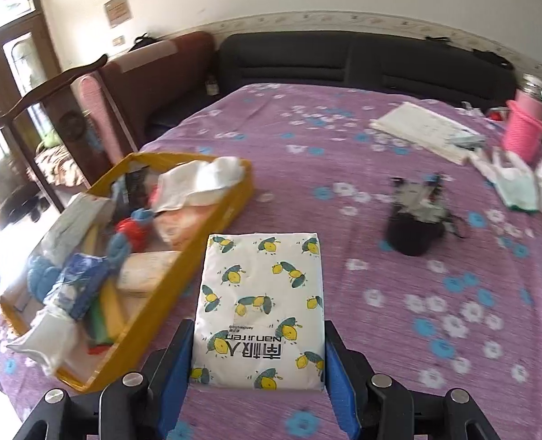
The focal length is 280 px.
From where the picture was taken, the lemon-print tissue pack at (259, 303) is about 10.8 cm away.
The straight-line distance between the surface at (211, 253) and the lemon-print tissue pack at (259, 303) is 3.3 cm.
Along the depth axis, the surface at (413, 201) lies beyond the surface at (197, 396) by 6.6 cm.
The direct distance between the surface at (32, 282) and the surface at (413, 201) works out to 42.6 cm.
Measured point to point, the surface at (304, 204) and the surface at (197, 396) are 24.0 cm apart.
